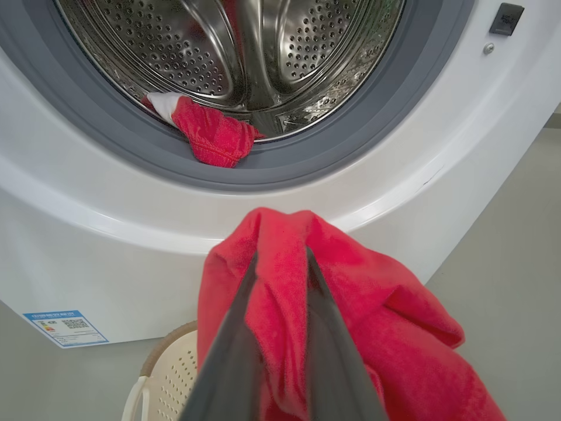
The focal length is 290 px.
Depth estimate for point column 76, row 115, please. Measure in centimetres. 20.0 centimetres.
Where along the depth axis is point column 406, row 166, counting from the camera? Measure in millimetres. 293 millimetres.
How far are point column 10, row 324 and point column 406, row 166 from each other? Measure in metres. 0.612 metres.
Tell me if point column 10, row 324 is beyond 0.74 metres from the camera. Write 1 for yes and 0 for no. 0
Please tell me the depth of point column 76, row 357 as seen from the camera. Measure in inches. 16.6 inches.
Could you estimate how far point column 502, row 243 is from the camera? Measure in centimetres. 64.5 centimetres.
